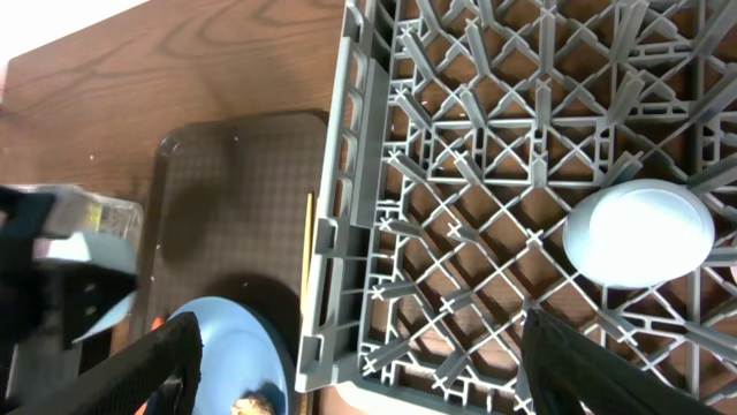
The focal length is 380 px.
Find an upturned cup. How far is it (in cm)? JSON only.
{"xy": [639, 235], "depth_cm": 20.6}
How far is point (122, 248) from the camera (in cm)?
37.9
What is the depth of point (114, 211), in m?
0.513
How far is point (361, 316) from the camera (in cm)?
37.1
